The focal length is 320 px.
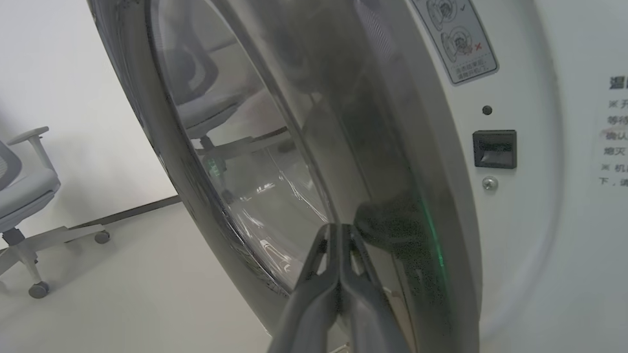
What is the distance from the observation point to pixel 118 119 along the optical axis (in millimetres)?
1445

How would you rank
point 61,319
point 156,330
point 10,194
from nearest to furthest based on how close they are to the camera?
point 156,330
point 61,319
point 10,194

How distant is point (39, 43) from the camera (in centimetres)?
128.5

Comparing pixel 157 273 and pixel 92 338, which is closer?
pixel 92 338

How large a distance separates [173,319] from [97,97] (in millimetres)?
1079

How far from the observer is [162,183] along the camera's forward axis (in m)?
1.606

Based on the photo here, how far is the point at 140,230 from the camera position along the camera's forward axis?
1475 millimetres

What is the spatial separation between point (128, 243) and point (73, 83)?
718mm

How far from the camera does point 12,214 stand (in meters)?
1.241

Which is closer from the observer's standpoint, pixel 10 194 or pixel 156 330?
pixel 156 330

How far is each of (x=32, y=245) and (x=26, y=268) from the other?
178mm

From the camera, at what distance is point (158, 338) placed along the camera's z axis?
77.6 cm

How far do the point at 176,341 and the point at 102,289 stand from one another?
0.519 m

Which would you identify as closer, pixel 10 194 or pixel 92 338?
pixel 92 338

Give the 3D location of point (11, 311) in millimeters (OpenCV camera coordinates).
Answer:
(-1085, 486, 1130)

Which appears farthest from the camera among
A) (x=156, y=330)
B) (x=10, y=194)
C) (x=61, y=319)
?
(x=10, y=194)

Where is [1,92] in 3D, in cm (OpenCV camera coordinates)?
(-135.1, -36.6, 137.7)

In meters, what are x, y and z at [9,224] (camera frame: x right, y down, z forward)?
(-1.185, 0.185, 1.241)

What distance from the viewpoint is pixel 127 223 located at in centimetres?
161.4

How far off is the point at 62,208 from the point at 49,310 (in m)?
0.795

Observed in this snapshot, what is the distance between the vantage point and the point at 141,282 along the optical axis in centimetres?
104.9

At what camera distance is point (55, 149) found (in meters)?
1.514

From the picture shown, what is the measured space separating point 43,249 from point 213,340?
4.640ft
